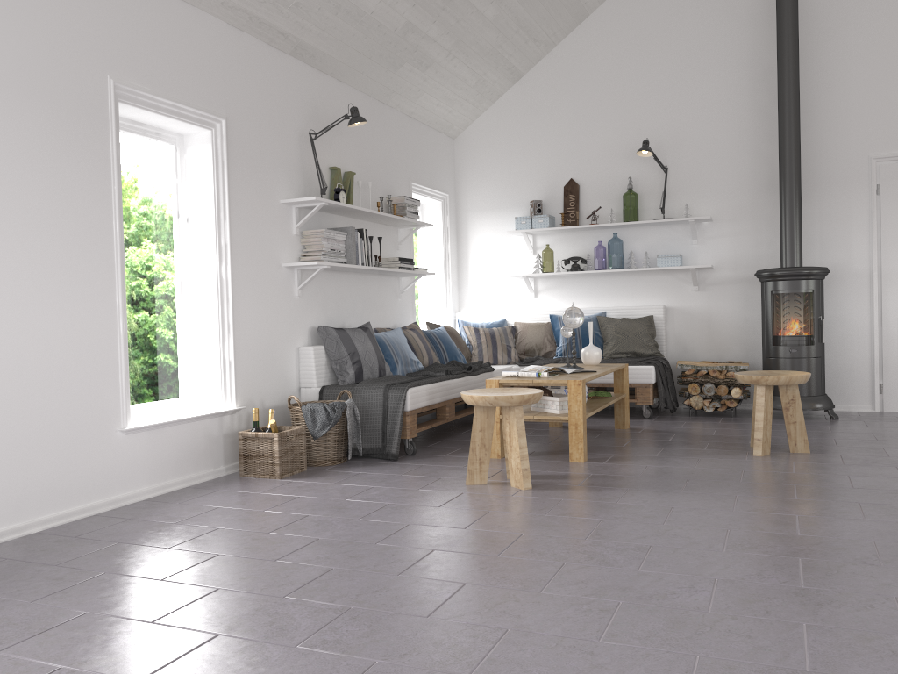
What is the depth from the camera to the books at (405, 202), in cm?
641.0
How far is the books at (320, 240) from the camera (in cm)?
534.6
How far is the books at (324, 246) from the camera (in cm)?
535.4
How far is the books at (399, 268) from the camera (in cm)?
626.6
